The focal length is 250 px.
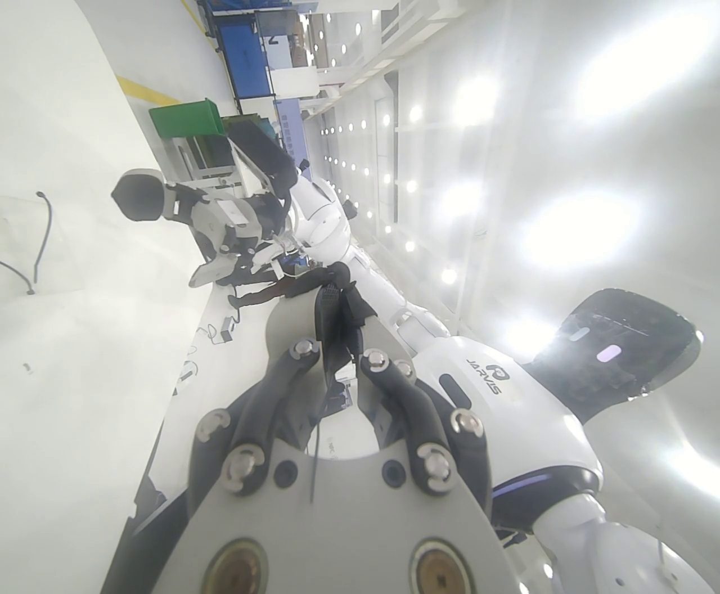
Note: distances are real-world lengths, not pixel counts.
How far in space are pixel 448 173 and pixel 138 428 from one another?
22.532 ft

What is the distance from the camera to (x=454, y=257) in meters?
6.38

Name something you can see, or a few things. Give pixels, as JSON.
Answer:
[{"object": "thin black zip tie", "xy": [313, 477]}]

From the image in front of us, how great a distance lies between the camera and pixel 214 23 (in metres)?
4.74

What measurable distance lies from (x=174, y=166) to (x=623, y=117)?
5.83m

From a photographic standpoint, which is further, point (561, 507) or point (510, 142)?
point (510, 142)

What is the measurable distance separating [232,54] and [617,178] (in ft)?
23.90

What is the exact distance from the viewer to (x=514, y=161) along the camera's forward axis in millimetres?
4798

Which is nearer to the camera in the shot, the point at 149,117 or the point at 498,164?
the point at 149,117

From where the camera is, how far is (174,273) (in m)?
0.56

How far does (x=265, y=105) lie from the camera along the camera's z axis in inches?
231.54

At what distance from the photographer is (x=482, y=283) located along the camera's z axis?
5.97 m

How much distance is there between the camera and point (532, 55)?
416.5cm

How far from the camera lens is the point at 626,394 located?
427 millimetres

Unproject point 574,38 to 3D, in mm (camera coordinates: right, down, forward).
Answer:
(3404, -3829, 3745)

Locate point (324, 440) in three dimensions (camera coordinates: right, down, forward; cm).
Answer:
(-3.8, 24.9, 42.9)

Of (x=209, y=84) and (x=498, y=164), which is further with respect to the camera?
(x=498, y=164)

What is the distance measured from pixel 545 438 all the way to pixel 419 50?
788.5 cm
